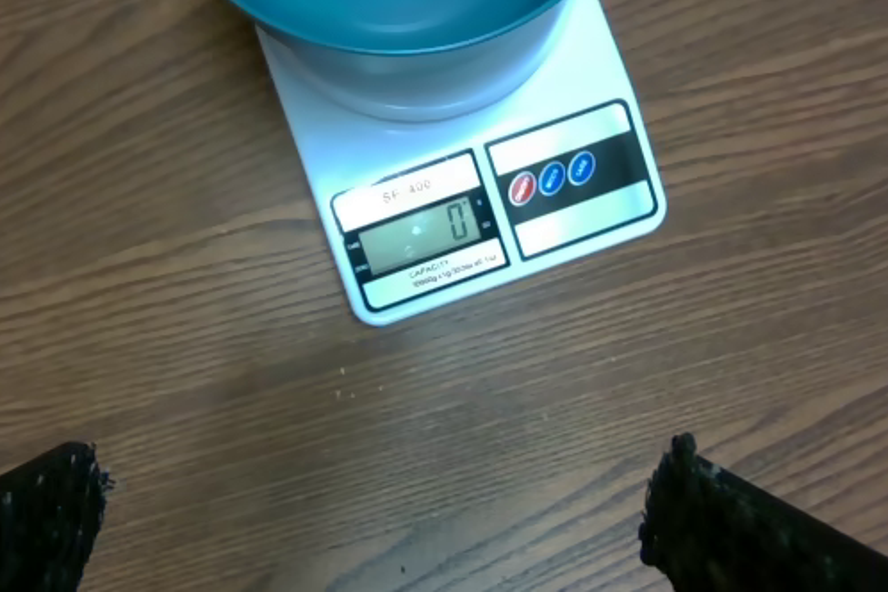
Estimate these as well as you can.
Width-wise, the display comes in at 2.1 cm.
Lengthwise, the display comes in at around 5.1 cm.
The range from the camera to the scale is 26.0 cm.
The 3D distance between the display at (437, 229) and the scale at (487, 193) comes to 2.8 cm.
